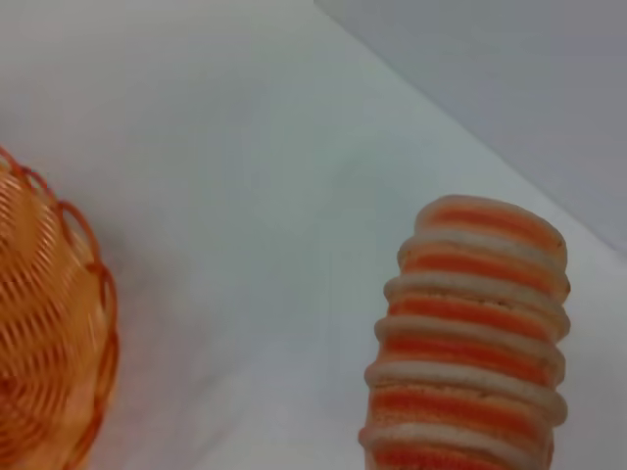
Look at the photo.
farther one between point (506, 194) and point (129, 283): point (506, 194)
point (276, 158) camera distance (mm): 338
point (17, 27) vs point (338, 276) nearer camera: point (338, 276)
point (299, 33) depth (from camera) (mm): 386
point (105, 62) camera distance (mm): 356
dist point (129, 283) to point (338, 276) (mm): 104
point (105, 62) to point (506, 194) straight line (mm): 249
